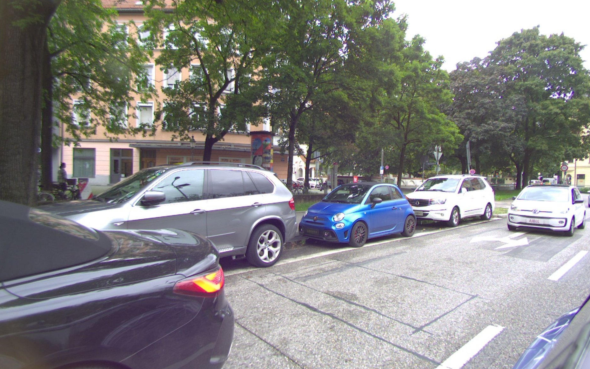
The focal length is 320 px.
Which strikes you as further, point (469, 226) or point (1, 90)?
point (469, 226)

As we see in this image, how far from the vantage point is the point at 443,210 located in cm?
1062

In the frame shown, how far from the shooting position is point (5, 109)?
7.64 m

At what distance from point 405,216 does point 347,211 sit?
226 cm

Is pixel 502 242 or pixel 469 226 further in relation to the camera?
pixel 469 226

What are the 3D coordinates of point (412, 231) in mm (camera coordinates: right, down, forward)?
(3291, 1272, 8864)

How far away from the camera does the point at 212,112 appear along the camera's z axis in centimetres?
1912

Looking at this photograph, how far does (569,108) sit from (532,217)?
85.1ft

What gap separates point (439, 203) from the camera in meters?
10.7

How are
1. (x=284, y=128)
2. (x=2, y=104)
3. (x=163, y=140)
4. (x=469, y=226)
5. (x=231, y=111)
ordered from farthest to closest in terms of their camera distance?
1. (x=163, y=140)
2. (x=284, y=128)
3. (x=231, y=111)
4. (x=469, y=226)
5. (x=2, y=104)

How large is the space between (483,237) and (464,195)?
306 cm

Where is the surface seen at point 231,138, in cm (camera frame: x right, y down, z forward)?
(-601, -414, 2962)

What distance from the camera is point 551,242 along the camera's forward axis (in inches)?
314

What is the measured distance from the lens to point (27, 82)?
7.86m

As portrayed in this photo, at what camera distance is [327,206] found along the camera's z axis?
24.8ft

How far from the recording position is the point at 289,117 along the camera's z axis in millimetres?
14058

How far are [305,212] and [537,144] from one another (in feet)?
103

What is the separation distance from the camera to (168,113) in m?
19.7

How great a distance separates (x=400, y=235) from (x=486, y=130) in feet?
81.3

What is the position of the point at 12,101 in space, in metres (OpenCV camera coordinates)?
(-6.95, -1.95, 7.71)

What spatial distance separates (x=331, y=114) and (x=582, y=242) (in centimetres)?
1016

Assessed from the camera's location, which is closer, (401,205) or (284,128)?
(401,205)

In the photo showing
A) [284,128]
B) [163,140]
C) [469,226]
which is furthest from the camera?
[163,140]
